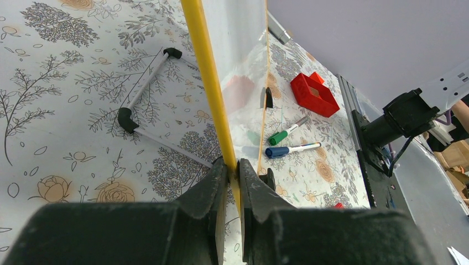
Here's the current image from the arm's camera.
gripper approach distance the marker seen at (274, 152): 10 cm.
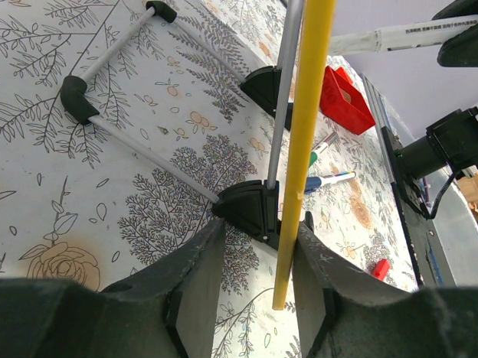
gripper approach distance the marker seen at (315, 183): 11 cm.
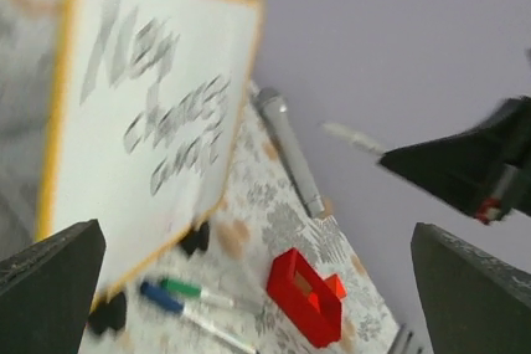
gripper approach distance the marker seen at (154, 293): 11 cm.
